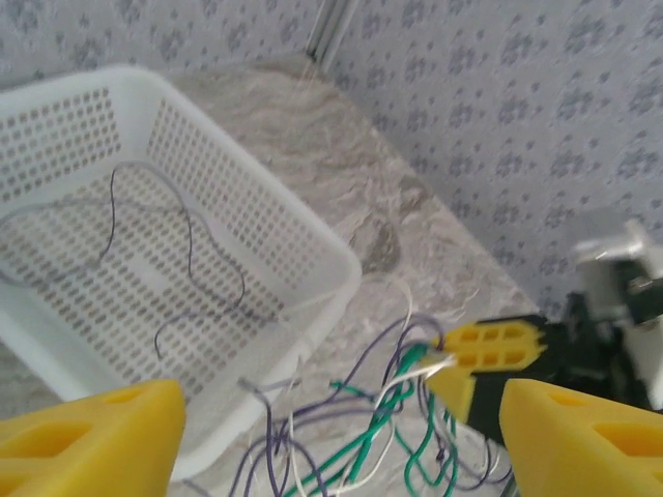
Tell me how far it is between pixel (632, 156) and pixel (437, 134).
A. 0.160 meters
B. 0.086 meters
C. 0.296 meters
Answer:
C
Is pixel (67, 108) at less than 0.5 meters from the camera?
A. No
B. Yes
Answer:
B
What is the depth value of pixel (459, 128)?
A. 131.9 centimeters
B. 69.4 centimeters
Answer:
B
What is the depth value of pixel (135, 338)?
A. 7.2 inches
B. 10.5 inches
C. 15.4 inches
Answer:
C
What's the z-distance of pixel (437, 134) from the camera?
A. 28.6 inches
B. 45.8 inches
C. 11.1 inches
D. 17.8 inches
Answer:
A
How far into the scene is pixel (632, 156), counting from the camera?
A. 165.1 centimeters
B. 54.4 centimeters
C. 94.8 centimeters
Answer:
B
